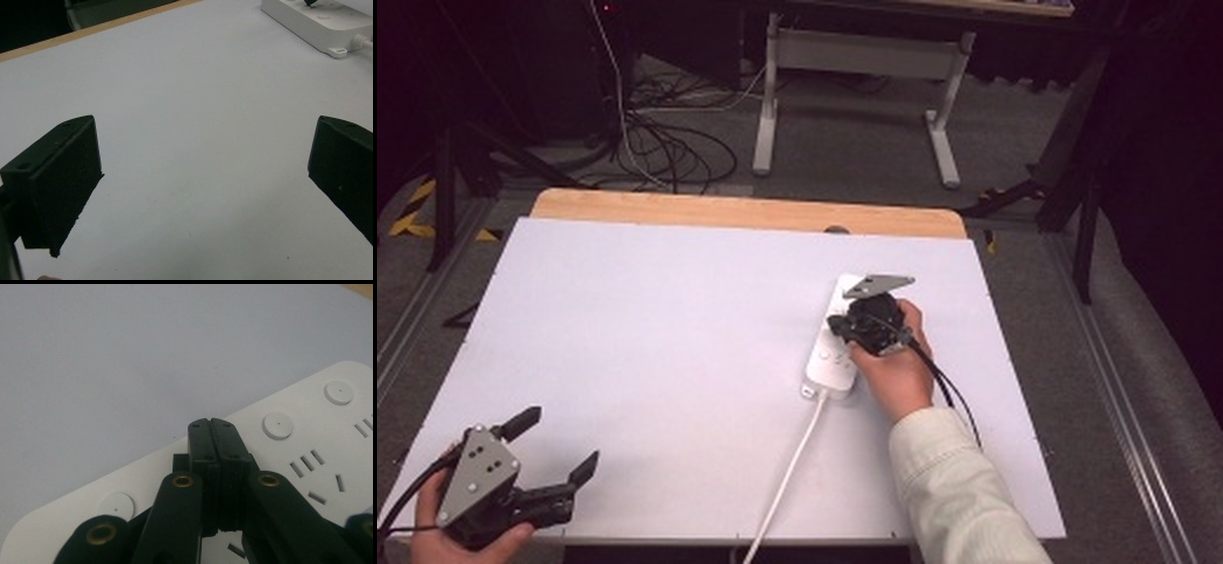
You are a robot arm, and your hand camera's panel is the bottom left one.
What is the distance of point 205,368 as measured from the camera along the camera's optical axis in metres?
0.182

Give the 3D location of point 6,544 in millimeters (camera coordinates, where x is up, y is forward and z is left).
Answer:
(-46, 95, 69)

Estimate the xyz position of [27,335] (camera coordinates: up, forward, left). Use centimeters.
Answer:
(6.7, 19.0, 12.2)

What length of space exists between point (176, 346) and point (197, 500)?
150mm

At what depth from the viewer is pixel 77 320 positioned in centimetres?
20.0

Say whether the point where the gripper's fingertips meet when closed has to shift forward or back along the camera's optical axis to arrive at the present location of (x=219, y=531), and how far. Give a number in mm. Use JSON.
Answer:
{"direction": "back", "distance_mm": 31}

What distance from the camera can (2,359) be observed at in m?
0.178

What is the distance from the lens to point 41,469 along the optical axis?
0.466ft

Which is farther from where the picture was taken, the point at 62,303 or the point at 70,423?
the point at 62,303

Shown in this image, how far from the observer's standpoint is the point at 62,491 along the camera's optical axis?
0.137m

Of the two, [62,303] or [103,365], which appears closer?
[103,365]

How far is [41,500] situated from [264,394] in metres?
0.150

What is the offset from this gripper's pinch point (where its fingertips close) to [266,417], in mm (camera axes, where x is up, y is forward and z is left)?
(10, 14, -33)

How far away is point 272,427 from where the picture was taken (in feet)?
0.407

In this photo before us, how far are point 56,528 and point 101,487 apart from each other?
0.074 ft

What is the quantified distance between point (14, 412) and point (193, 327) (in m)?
0.141

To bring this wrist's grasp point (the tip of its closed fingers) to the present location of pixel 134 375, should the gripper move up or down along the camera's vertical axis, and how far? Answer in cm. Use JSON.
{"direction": "up", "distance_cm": 4.0}

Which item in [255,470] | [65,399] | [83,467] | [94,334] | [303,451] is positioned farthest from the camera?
[94,334]

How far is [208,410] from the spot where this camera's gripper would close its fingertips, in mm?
55

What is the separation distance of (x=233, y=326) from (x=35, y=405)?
15.7 centimetres

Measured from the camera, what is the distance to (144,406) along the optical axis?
0.539 feet

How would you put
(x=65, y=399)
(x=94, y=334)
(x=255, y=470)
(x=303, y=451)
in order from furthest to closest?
(x=94, y=334) > (x=65, y=399) > (x=303, y=451) > (x=255, y=470)

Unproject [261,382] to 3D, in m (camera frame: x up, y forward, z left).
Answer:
(0.029, 0.178, -0.053)

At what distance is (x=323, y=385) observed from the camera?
0.464 ft

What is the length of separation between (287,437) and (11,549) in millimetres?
126

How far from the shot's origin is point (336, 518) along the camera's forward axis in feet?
0.336
